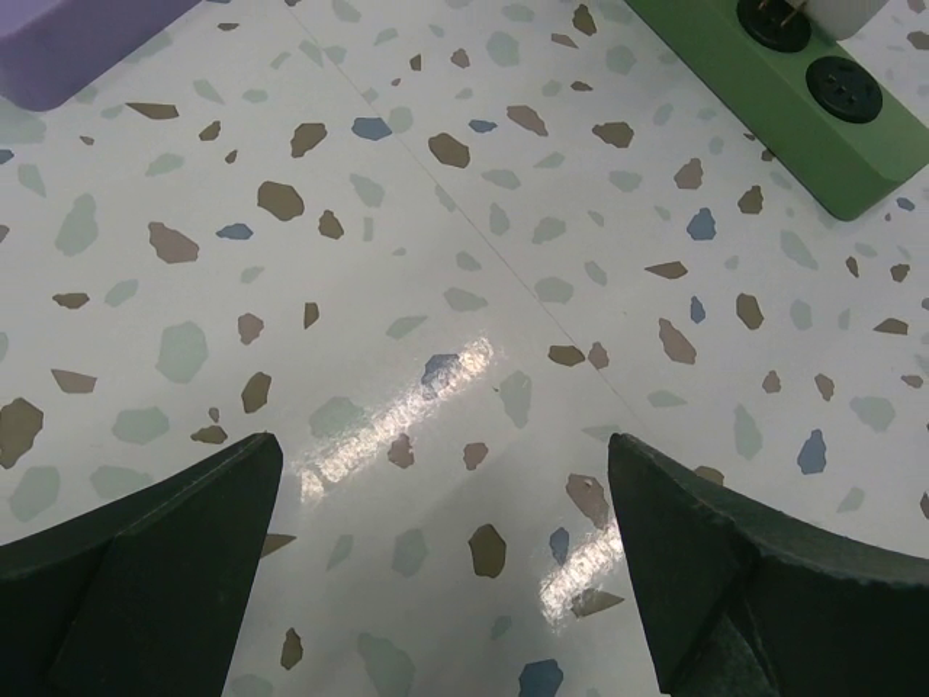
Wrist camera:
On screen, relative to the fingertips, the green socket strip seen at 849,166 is higher.
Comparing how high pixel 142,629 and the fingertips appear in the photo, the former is lower.
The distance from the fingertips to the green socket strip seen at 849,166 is 222 mm.
